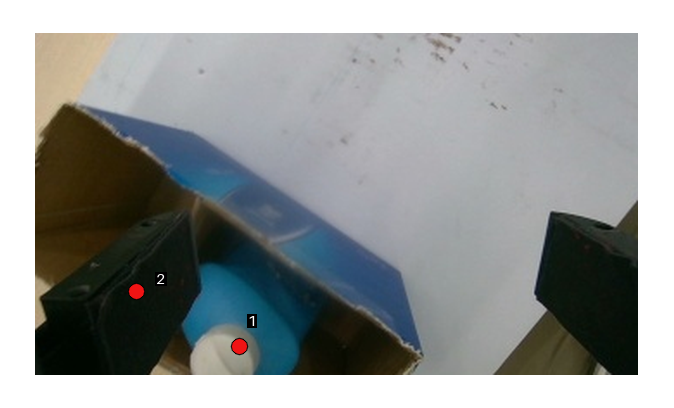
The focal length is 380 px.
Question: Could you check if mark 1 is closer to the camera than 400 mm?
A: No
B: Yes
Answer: B

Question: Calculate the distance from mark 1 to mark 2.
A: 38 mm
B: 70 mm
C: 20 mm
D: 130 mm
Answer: D

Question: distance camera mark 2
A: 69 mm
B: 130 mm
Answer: A

